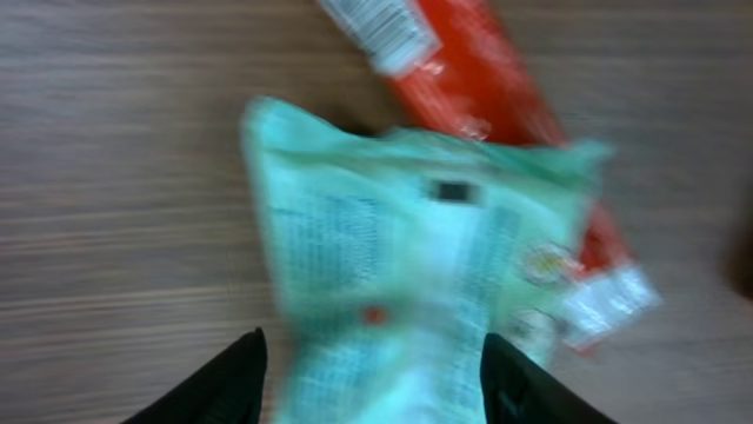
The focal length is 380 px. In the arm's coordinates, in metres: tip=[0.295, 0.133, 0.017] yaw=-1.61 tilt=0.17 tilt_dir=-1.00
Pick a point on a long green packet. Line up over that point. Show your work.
Long green packet: pixel (421, 223)
Where the gripper would land: (366, 320)
Offset right in the image ≈ 0.015 m
Offset up in the image ≈ 0.029 m
Image right, in the arm's axes = (cos(yaw), sin(yaw)) = (cos(-1.61), sin(-1.61)) = (-0.039, -0.999)
Image up, in the arm's axes = (-sin(yaw), cos(yaw)) = (0.999, -0.039)
Move = offset right · image right + offset up · image up = 0.015 · (-0.039, -0.999) + 0.029 · (0.999, -0.039) = (0.028, -0.016) m
Target = tip + move = (0.295, 0.133) + (0.028, -0.016) = (0.323, 0.117) m
Distance to move = √(0.028² + (-0.016)²) = 0.032 m
Lined up already (within 0.02 m)? 0.032 ≥ 0.02, so no
